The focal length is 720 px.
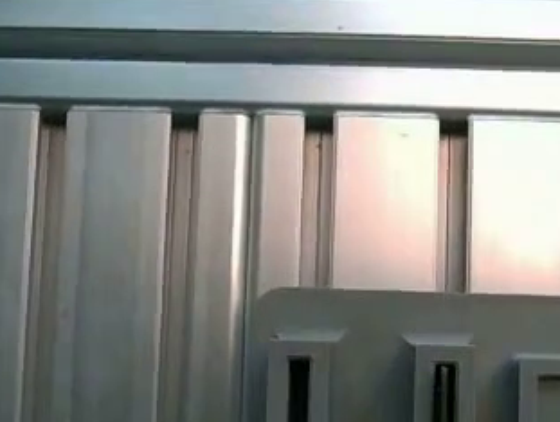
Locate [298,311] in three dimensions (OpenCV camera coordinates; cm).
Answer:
(0.5, 2.8, 19.7)

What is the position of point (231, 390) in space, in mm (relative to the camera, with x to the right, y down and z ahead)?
(-14, 50, 200)

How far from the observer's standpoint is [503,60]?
21.1 centimetres

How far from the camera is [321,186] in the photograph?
21.1 cm

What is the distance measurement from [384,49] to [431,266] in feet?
0.213

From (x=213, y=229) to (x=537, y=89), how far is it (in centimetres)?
10.2

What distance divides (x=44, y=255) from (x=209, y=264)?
48mm

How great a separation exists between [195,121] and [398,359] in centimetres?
9.1

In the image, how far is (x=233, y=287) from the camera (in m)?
0.205

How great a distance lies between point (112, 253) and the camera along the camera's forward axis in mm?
210

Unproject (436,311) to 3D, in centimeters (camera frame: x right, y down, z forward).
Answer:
(4.3, 2.7, 19.3)

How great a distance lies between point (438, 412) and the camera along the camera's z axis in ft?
0.557

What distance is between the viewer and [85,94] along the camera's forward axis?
0.715 ft

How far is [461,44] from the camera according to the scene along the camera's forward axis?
0.210m

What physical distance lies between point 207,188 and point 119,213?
2.6 cm

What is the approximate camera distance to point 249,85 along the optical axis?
21.4cm

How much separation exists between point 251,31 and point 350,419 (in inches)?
4.53

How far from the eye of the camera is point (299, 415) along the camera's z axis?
17.7 cm
